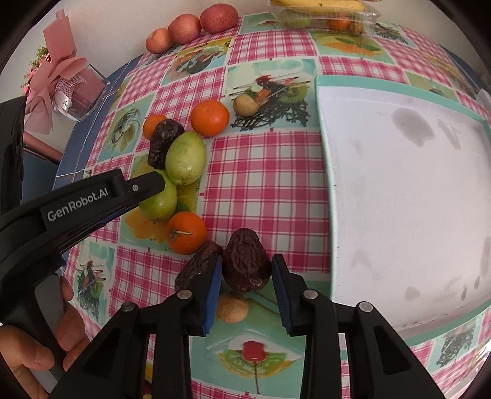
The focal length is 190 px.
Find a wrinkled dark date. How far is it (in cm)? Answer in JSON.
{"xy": [246, 268], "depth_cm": 11.4}
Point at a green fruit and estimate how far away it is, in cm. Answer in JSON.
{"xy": [159, 207], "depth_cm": 15.4}
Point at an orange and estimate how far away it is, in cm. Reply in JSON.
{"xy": [210, 117], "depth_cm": 15.8}
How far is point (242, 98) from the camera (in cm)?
15.9
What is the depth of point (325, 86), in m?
0.139
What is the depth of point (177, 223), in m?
0.141
